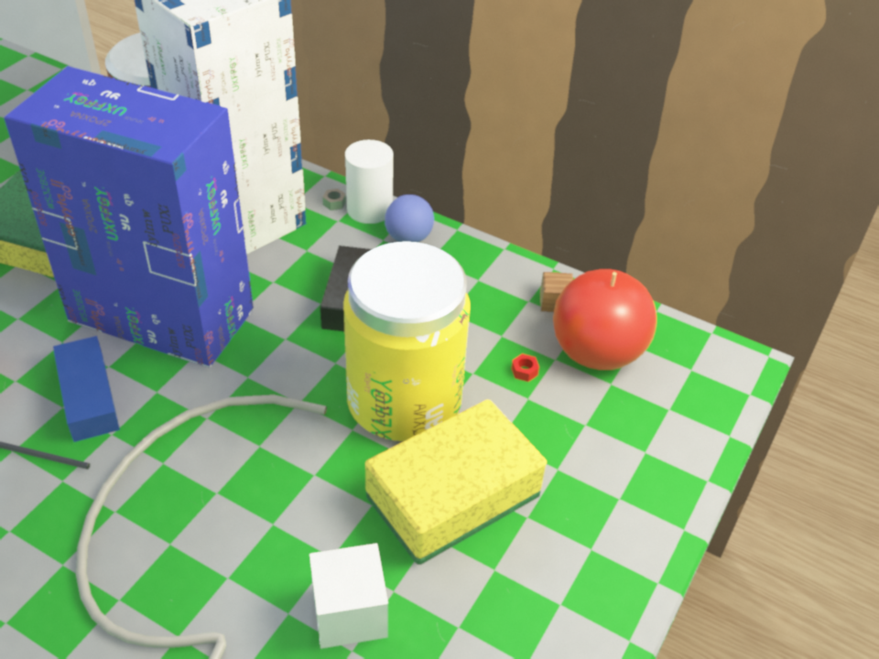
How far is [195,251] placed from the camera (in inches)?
23.73

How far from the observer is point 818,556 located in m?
1.441

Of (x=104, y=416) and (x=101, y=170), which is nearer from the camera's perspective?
(x=101, y=170)

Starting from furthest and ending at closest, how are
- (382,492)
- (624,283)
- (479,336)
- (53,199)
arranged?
1. (479,336)
2. (624,283)
3. (53,199)
4. (382,492)

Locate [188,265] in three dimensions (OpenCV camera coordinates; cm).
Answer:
(-15.1, -3.8, 60.4)

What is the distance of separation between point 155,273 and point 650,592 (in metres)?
0.351

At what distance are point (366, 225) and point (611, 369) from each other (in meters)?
0.231

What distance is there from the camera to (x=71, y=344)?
0.654 m

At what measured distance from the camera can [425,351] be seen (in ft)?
1.867

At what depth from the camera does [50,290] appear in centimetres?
71.4

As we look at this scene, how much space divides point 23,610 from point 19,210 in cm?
31.3

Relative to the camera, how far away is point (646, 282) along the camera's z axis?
118.8 cm

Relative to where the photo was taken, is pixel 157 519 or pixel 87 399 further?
pixel 87 399

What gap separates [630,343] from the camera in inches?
25.36

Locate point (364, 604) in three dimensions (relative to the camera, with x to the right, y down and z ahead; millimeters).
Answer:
(-38, 140, 513)

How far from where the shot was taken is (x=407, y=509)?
555 millimetres

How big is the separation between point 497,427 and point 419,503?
7.2cm
